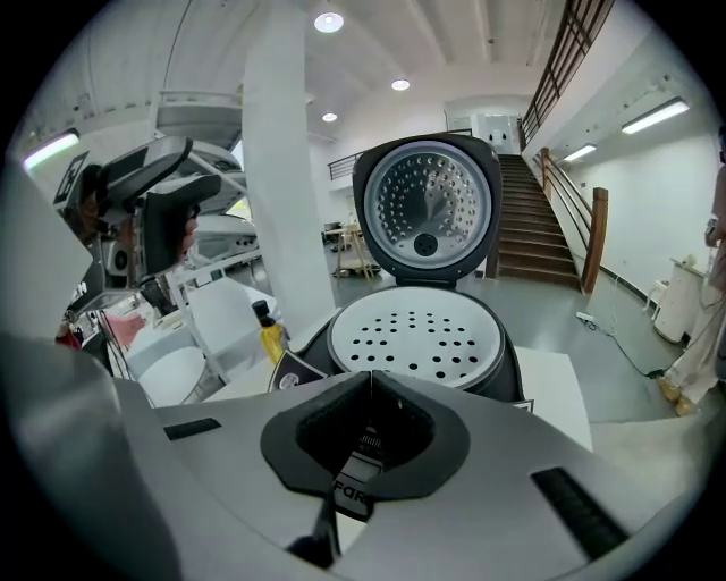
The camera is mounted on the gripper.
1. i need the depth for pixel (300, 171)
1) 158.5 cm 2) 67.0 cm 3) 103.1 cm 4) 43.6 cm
2) 67.0 cm
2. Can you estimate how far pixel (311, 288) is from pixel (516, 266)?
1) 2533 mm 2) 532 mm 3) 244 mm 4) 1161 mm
1) 2533 mm
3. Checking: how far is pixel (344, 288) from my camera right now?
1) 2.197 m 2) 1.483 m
1) 2.197 m
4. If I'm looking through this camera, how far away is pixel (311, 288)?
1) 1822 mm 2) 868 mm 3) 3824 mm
2) 868 mm
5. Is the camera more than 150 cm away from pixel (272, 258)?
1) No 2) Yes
1) No
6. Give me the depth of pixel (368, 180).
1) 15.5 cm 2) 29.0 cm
2) 29.0 cm
